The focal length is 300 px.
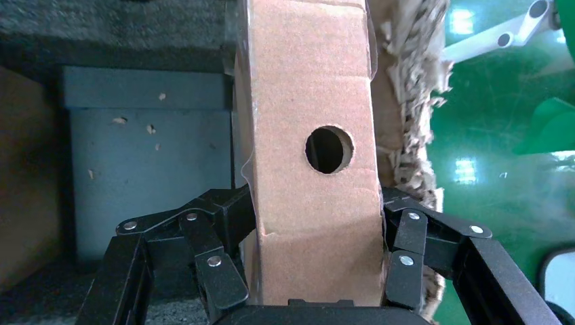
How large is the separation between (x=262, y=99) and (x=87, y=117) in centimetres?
28.9

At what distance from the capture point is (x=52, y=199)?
30.7cm

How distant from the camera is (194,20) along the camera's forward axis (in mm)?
246

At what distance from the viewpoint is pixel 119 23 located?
0.235m

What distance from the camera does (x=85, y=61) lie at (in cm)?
27.5

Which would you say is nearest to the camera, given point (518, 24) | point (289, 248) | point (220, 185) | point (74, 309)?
point (289, 248)

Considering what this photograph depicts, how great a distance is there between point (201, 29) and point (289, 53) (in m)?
0.167

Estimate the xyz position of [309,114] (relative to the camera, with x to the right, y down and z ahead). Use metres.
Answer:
(0.008, -0.021, 0.118)

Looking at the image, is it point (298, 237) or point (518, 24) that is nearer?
point (298, 237)

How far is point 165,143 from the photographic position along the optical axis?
0.338 metres

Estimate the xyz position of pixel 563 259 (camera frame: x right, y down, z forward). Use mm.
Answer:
(1255, 432, 1345)

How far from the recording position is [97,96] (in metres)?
0.296

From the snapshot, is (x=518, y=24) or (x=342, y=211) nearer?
(x=342, y=211)

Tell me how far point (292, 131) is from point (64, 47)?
0.237 m

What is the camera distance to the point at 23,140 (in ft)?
0.924

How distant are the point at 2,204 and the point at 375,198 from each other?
32.6 cm

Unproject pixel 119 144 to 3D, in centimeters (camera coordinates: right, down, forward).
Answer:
(-18.9, -2.4, 32.5)

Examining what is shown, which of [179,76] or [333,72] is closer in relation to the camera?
[333,72]

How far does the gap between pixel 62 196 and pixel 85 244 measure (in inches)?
2.28

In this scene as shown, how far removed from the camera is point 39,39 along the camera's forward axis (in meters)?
0.224

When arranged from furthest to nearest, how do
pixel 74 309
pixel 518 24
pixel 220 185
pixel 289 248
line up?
pixel 518 24
pixel 220 185
pixel 74 309
pixel 289 248

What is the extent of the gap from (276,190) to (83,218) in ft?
1.008

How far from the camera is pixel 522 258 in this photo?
1.374 meters
